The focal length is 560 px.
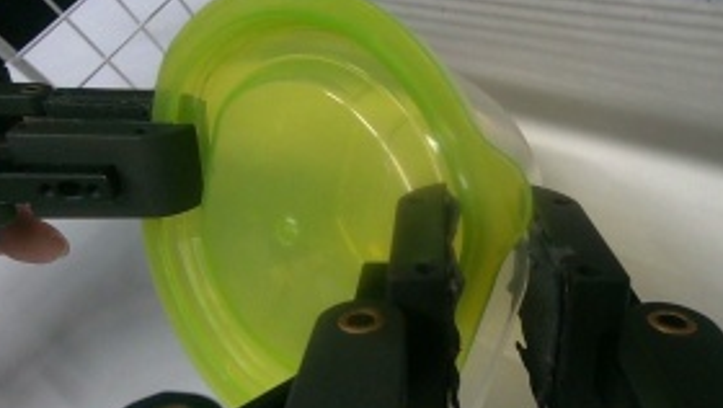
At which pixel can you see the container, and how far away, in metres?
[308,187], 0.131 metres

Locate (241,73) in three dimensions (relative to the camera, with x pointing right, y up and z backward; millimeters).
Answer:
(-29, 32, -141)

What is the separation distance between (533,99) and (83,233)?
0.225 metres

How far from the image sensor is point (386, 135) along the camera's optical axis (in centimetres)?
11.8

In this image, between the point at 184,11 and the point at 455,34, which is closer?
the point at 455,34

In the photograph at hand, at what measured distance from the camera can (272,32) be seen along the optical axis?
133mm

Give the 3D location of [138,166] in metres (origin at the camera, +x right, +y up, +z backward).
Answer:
(-0.047, 0.008, -0.125)

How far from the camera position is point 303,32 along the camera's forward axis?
0.423 ft

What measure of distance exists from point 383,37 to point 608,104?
117mm

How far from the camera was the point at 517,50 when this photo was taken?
0.739 feet

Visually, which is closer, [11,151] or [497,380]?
[11,151]

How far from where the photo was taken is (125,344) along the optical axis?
9.40 inches

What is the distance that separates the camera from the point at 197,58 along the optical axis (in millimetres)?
139

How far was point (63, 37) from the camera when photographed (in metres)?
0.442

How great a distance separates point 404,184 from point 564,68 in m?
0.127

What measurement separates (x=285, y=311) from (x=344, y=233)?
29 millimetres

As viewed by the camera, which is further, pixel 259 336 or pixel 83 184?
pixel 259 336

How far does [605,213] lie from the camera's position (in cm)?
16.8
